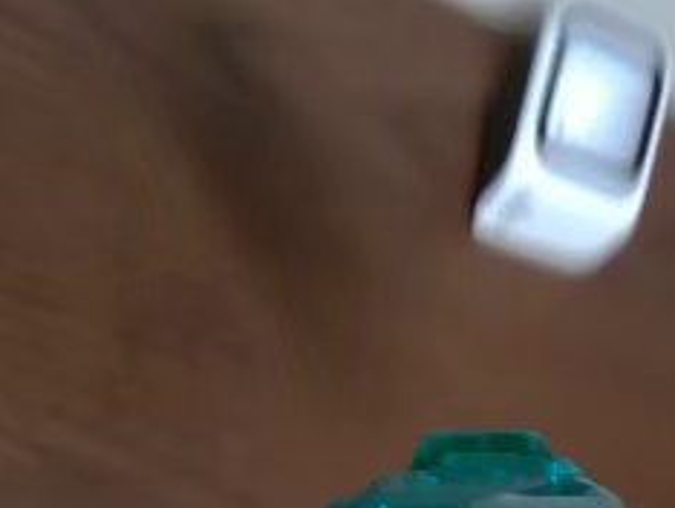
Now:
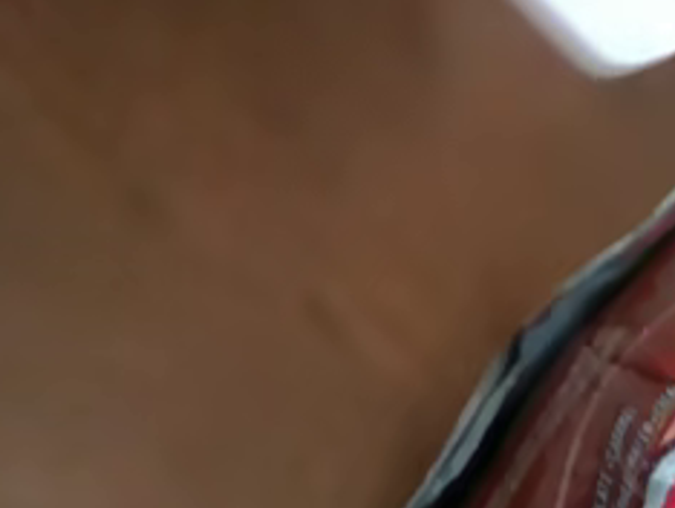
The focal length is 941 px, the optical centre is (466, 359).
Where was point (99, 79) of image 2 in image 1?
[195, 419]
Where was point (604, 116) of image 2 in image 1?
[595, 296]
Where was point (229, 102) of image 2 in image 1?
[290, 401]
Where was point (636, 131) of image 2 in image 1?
[628, 296]
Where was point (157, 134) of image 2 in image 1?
[244, 442]
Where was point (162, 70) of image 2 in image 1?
[236, 397]
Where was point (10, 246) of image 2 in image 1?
out of view
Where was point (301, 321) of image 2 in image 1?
out of view
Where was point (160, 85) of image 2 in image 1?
[237, 407]
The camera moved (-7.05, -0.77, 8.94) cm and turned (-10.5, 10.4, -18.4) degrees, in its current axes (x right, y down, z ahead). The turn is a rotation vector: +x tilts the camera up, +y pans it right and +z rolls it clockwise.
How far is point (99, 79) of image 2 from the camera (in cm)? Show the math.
In image 1: (195, 419)
Lens distortion: small
Without the rotation = (195, 419) rotated by (10.5, -10.4, 18.4) degrees = (18, 120)
Disparity in x = 18 − 99 = -81 px
Pixels from centre = 18 − 466 = -448 px
Depth = (focal length × move right − pixels from centre × move ahead) ÷ disparity = (941 × (-7.05) − (-448) × 8.94) ÷ (-81) = (-6634.05 − (-4005.12)) ÷ (-81) = -2628.93 ÷ (-81) = 32.5 cm
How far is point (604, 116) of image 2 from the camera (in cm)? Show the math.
In image 1: (595, 296)
Lens distortion: small
Without the rotation = (595, 296) rotated by (10.5, -10.4, 18.4) degrees = (468, 141)
Disparity in x = 468 − 604 = -136 px
Pixels from centre = 468 − 466 = 2 px
Depth = (focal length × move right − pixels from centre × move ahead) ÷ disparity = (941 × (-7.05) − 2 × 8.94) ÷ (-136) = (-6634.05 − 17.88) ÷ (-136) = -6651.93 ÷ (-136) = 48.9 cm
